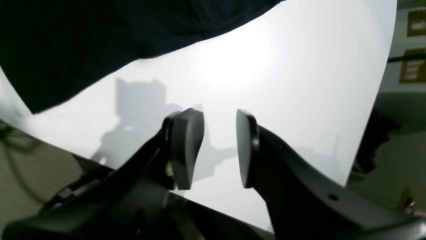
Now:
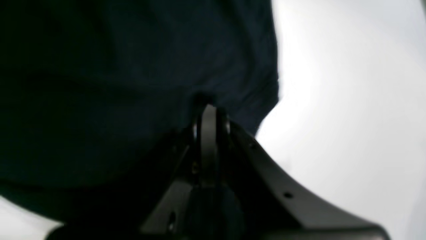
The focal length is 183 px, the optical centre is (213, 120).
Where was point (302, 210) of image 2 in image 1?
on the gripper
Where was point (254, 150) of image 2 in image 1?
on the gripper
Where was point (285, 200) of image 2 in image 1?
on the gripper
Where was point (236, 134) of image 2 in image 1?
on the gripper
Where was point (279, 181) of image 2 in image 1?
on the gripper
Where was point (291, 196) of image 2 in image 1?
on the gripper
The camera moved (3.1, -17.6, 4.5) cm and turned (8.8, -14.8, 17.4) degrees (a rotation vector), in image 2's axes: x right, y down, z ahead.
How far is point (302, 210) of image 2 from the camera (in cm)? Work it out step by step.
In image 1: it moves with the camera, so can't triangulate
Depth by eye ≈ 4.8 cm
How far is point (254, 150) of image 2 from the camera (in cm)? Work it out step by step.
In image 1: it moves with the camera, so can't triangulate
Depth by eye ≈ 7.5 cm
